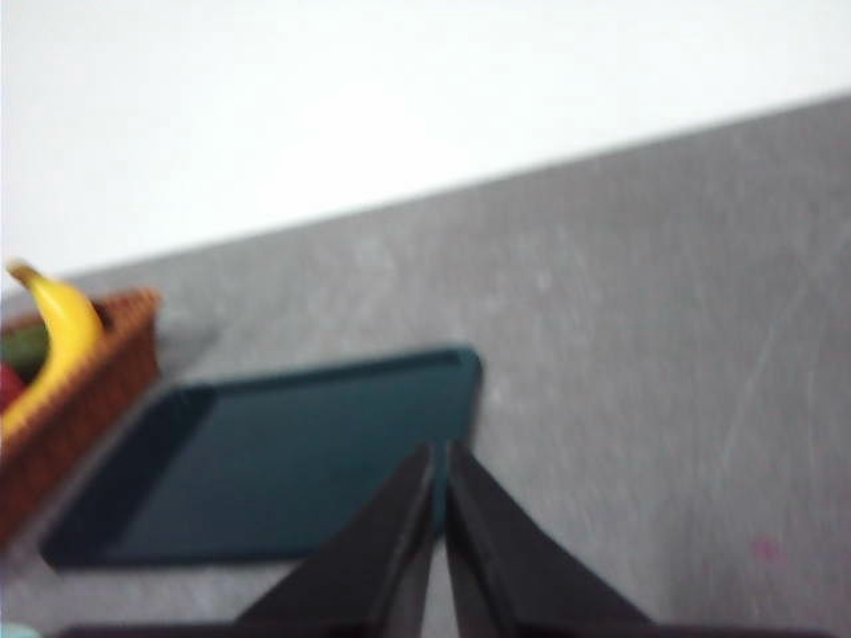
Could you tell me the side and height adjustment to line the gripper up with the tray located at (281, 465)? -> 95 mm left, then 146 mm down
The tray located at (281, 465) — how far ahead of the fingertips along the approach axis? -> 206 mm
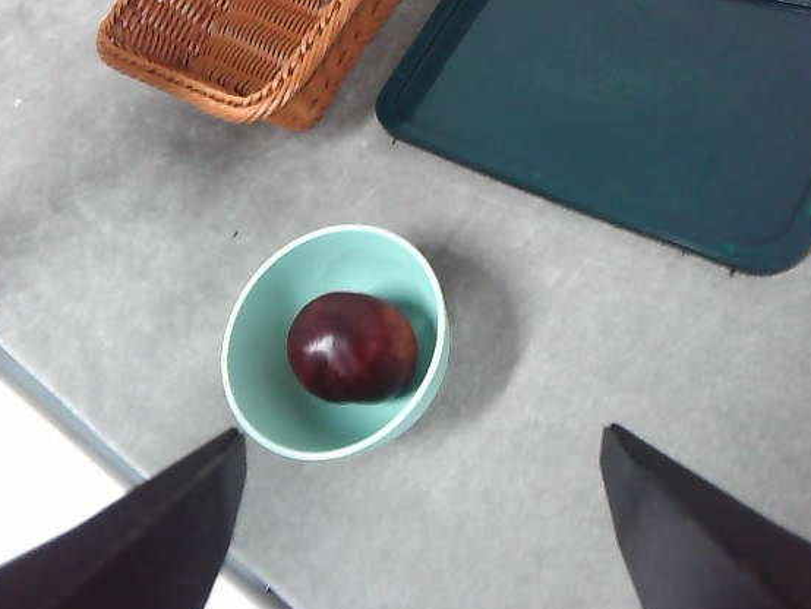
Could you tell me the side and height adjustment to line the gripper up with the dark tray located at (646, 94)? -> 124 mm right, then 40 mm up
The dark tray — how far ahead of the fingertips along the approach axis? -> 279 mm
